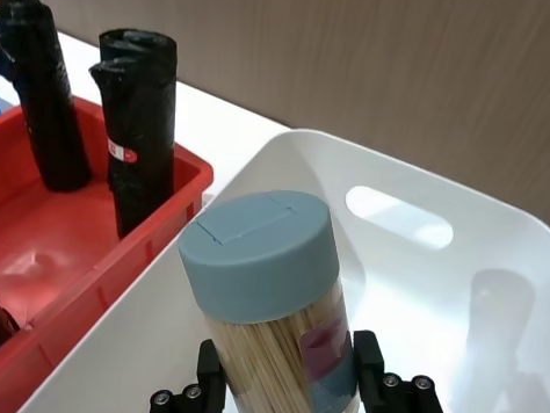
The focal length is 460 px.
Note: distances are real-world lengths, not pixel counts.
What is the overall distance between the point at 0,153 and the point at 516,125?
1.418 ft

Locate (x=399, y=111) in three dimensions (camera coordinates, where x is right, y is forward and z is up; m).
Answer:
(0.120, 0.439, 0.091)

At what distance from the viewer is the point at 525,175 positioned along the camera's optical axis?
0.41 m

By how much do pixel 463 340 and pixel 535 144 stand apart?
7.33 inches

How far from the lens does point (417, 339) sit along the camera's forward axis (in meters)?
0.34

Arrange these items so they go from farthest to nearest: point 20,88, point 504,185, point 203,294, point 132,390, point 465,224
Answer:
point 504,185 > point 20,88 > point 465,224 > point 132,390 > point 203,294

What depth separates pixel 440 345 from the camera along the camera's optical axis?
13.12 inches

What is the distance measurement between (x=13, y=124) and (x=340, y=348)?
346 millimetres

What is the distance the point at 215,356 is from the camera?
0.15 metres

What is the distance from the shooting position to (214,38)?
0.49 metres

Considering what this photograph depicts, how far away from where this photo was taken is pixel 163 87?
28.9cm

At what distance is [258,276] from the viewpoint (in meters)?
0.12

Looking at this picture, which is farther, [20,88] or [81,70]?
[81,70]

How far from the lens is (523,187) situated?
1.380ft

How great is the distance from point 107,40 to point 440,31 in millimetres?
260

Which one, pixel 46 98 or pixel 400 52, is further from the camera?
pixel 400 52

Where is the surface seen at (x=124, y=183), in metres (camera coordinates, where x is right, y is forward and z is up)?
(-0.107, 0.328, 0.016)
